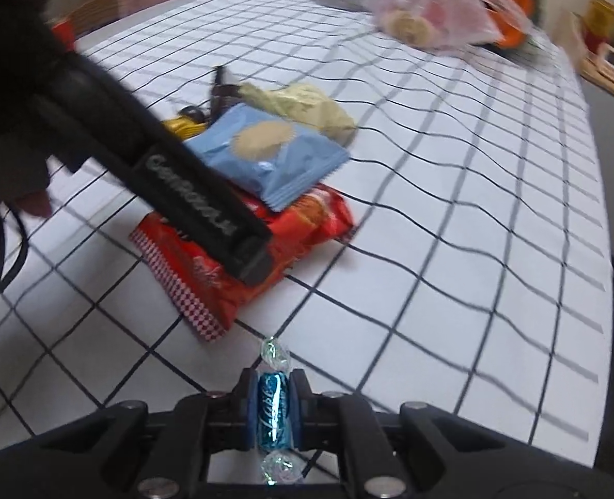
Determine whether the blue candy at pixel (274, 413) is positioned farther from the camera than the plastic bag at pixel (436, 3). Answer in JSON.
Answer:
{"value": false}
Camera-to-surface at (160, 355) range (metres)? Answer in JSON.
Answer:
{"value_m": 0.172}
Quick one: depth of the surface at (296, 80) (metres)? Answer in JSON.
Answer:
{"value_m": 0.366}
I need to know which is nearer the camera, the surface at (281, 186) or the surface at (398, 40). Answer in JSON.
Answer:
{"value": "surface at (281, 186)"}
